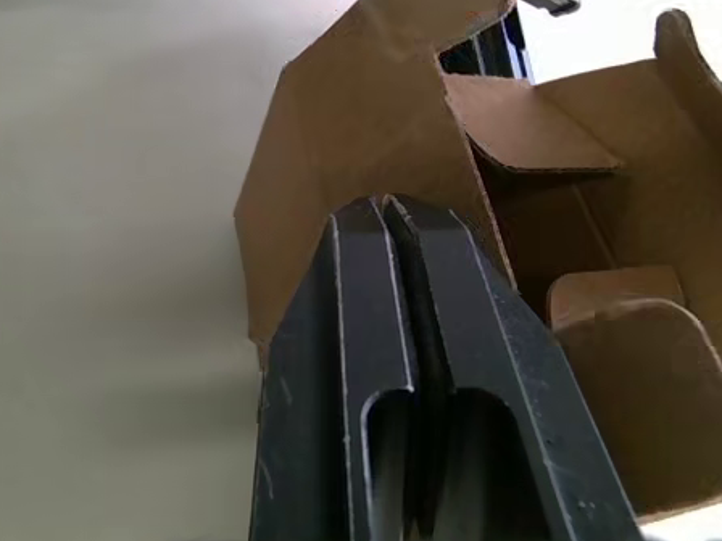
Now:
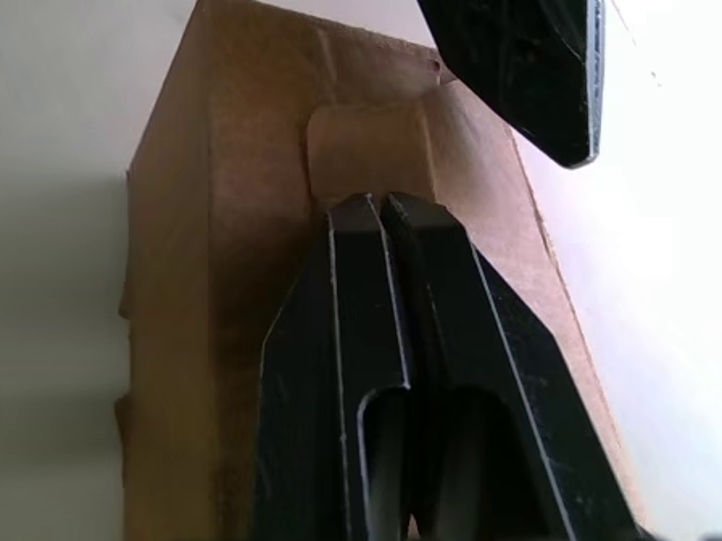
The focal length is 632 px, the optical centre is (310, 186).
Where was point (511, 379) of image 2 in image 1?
on the gripper
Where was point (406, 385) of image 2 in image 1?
on the gripper
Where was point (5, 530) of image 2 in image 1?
[172, 535]
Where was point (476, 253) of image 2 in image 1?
on the gripper
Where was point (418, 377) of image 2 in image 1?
on the gripper
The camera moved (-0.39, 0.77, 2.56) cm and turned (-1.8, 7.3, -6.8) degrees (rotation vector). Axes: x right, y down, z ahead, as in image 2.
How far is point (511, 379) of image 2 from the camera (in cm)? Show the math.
Same point in image 1: it moves with the camera, so can't triangulate
Depth by eye ≈ 5.9 cm
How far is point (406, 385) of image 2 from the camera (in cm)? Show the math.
Same point in image 1: it moves with the camera, so can't triangulate
Depth by eye ≈ 5.9 cm
